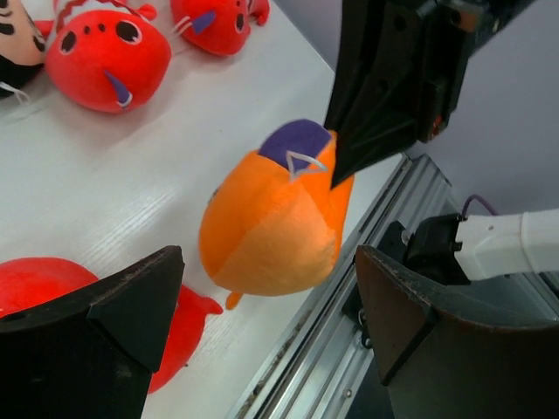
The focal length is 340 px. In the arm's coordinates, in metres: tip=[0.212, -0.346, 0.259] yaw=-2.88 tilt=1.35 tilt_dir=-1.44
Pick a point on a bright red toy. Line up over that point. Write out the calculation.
Bright red toy: pixel (31, 281)
Going straight down, the gripper lands at: (212, 285)
Offset right in the image: about -0.102 m
Offset up in the image: about 0.008 m
Image right, in the arm's axes = (cos(yaw), sin(yaw)) = (cos(-2.88), sin(-2.88)) = (-0.966, -0.259)
Image up, in the arm's axes = (-sin(yaw), cos(yaw)) = (0.259, -0.966)
Move = offset right * image right + offset up * image up = -0.102 * (-0.966, -0.259) + 0.008 * (0.259, -0.966) = (0.101, 0.019) m
Goal = tip + move = (0.212, -0.346) + (0.101, 0.019) = (0.313, -0.327) m
Distance to move = sqrt(0.101^2 + 0.019^2) = 0.103 m
Lined up already (within 0.02 m)? 0.103 >= 0.02, so no
